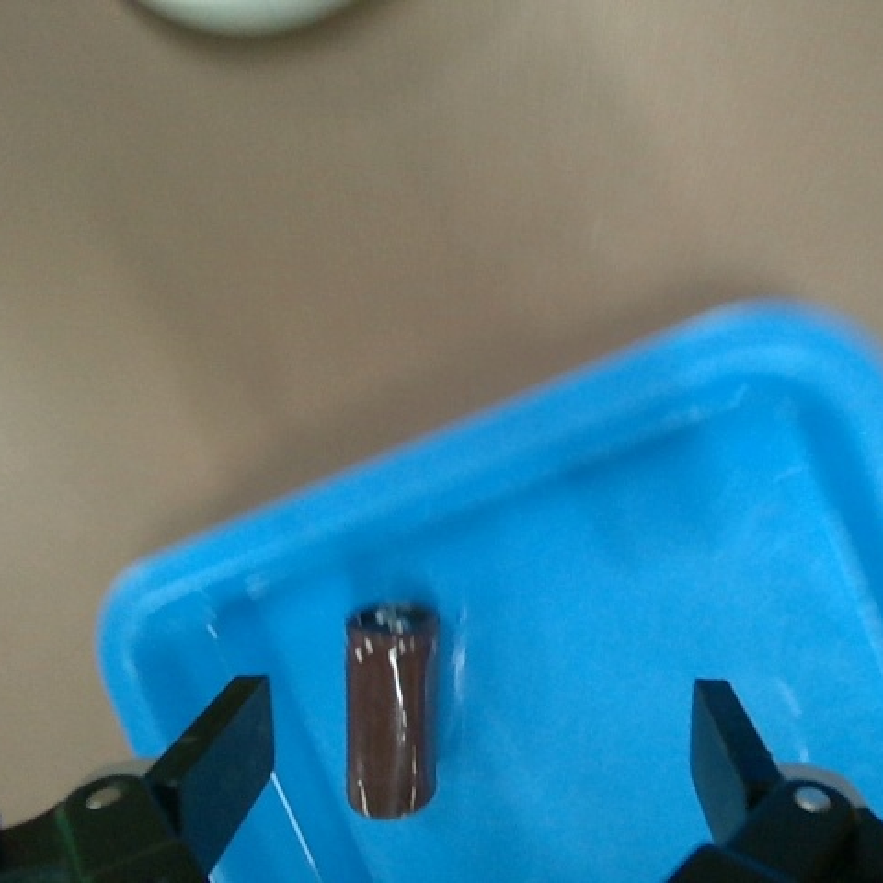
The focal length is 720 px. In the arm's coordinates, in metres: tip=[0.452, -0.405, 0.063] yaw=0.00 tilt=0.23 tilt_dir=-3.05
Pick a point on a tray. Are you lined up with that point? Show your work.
Tray: at (718, 504)
Spot straight below the gripper: (539, 623)
Offset right in the image: about 0.055 m
Offset up in the image: about 0.039 m
Image right, in the arm's axes = (cos(yaw), sin(yaw)) = (cos(0.00), sin(0.00)) = (1.000, 0.000)
Image up, in the arm's axes = (-sin(yaw), cos(yaw)) = (0.000, 1.000)
Move = offset right * image right + offset up * image up = 0.055 * (1.000, 0.000) + 0.039 * (0.000, 1.000) = (0.055, 0.039) m
New position = tip + move = (0.452, -0.405) + (0.055, 0.039) = (0.507, -0.366) m
Length of the move = sqrt(0.055^2 + 0.039^2) = 0.067 m
Lined up (within 0.02 m)? 0.067 >= 0.02, so no
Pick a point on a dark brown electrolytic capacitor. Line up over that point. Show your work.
Dark brown electrolytic capacitor: at (392, 639)
Spot straight below the gripper: (539, 623)
Offset right in the image: about -0.039 m
Offset up in the image: about 0.001 m
Image right, in the arm's axes = (cos(yaw), sin(yaw)) = (cos(0.00), sin(0.00)) = (1.000, 0.000)
Image up, in the arm's axes = (-sin(yaw), cos(yaw)) = (0.000, 1.000)
Move = offset right * image right + offset up * image up = -0.039 * (1.000, 0.000) + 0.001 * (0.000, 1.000) = (-0.039, 0.001) m
New position = tip + move = (0.452, -0.405) + (-0.039, 0.001) = (0.413, -0.404) m
Length of the move = sqrt((-0.039)^2 + 0.001^2) = 0.039 m
Lined up to begin with (within 0.02 m)? 0.039 >= 0.02, so no
